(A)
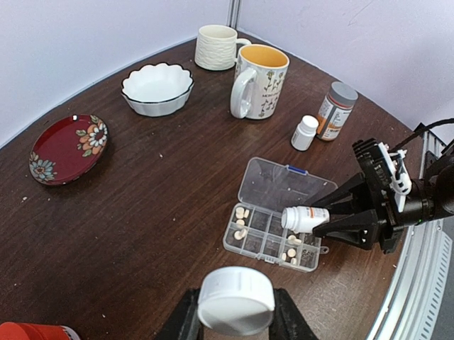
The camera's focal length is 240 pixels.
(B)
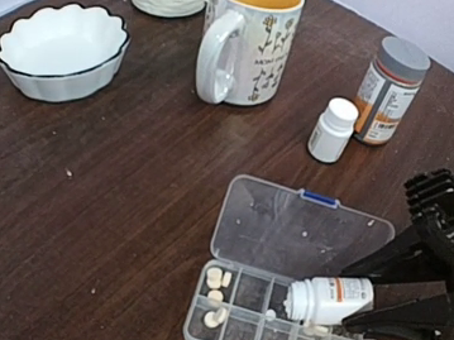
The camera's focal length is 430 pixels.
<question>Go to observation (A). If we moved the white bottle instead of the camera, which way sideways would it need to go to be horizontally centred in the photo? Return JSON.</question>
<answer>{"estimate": "left"}</answer>
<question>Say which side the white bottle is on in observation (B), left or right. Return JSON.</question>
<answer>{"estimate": "right"}</answer>
